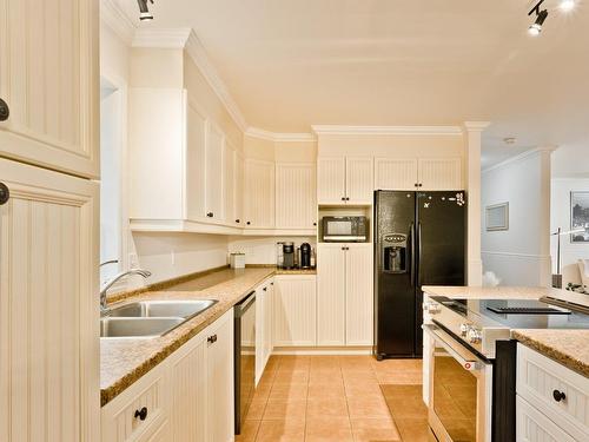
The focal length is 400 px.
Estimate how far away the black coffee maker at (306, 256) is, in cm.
466.8
